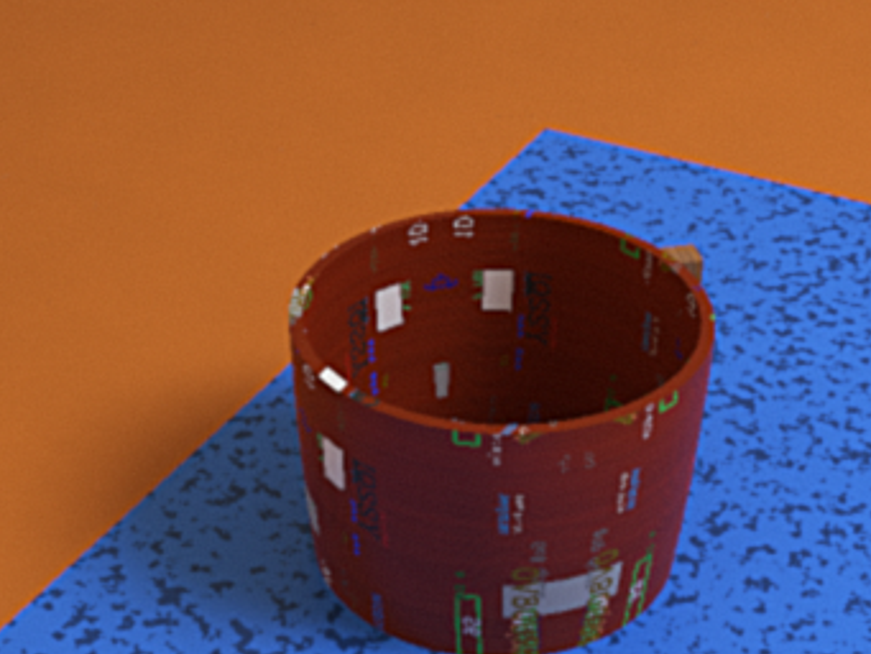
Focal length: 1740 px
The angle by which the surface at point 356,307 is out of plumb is 2°.
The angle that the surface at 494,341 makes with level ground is 87°.
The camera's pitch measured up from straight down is 58°.
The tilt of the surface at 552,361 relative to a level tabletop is 86°.
